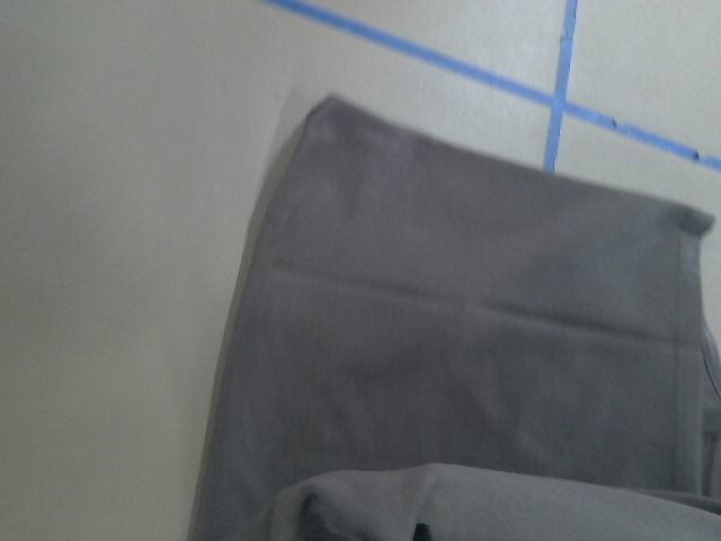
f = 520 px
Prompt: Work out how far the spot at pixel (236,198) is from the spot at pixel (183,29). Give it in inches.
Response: 4.5

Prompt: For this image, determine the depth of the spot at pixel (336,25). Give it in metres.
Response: 0.354

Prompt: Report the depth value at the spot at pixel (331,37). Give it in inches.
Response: 13.8

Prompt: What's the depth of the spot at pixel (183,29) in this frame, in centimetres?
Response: 32.9

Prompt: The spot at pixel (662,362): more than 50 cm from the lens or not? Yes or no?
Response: no

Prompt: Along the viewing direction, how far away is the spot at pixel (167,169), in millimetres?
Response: 310

